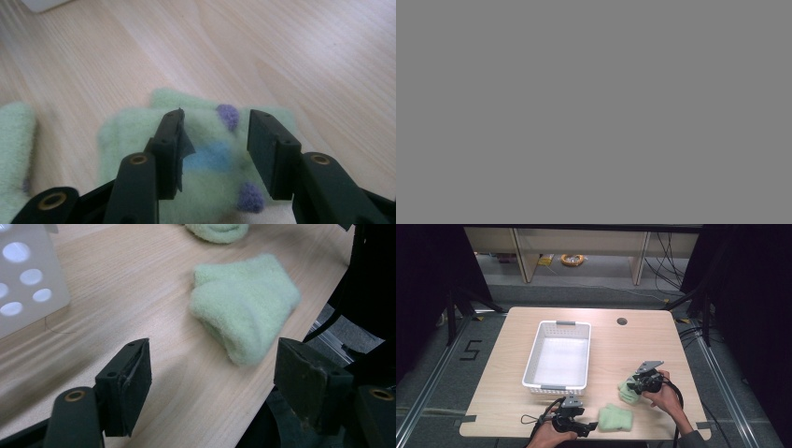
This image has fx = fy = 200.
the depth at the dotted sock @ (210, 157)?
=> It's roughly 11 centimeters from the lens.
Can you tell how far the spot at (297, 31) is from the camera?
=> Roughly 17 centimeters.
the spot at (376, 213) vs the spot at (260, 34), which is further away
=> Looks like the spot at (260, 34).
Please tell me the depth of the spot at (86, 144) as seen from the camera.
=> Depth: 13 centimeters.
